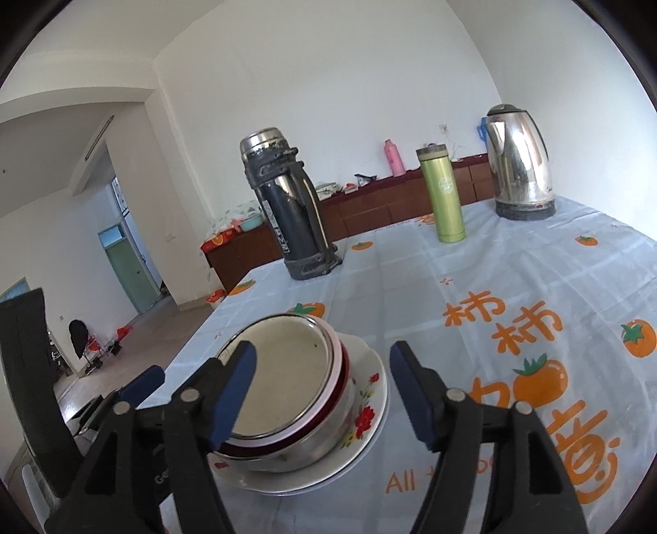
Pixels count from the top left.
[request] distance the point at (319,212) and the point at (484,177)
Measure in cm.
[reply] The actual distance between the point at (319,212) and the point at (484,177) is close to 201cm.
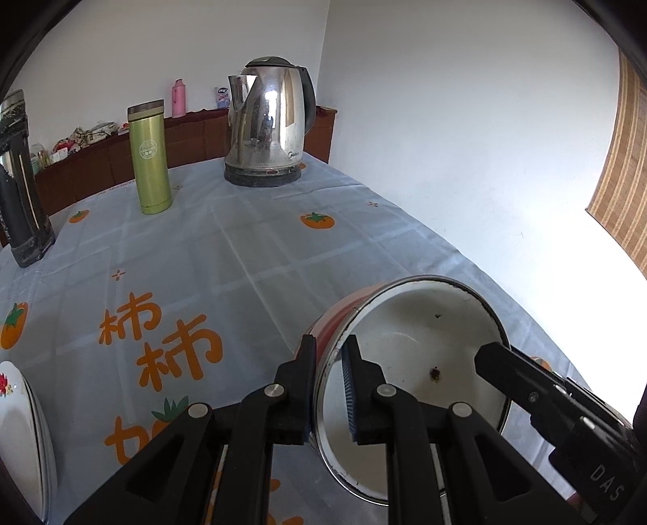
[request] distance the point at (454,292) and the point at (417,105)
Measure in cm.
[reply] The actual distance between the point at (454,292) and the point at (417,105) is close to 177cm.
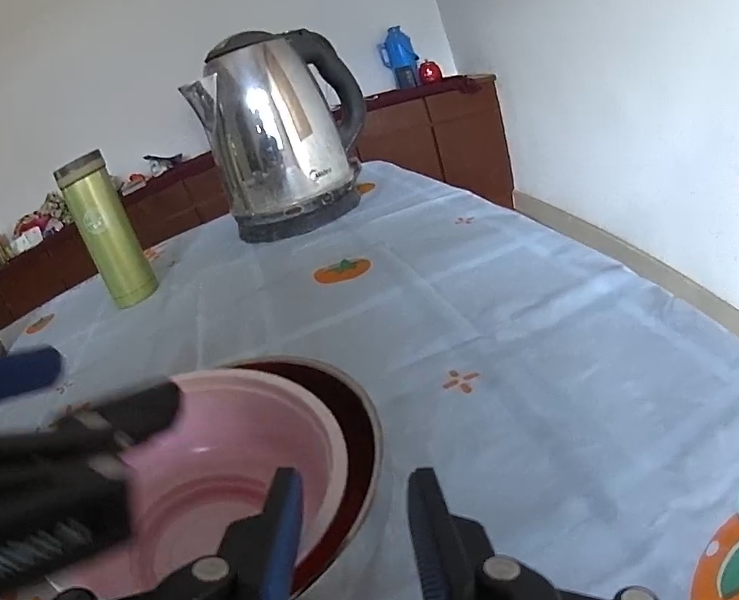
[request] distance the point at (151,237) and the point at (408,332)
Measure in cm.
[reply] The actual distance between the point at (151,237) and the point at (408,332) is close to 211cm.
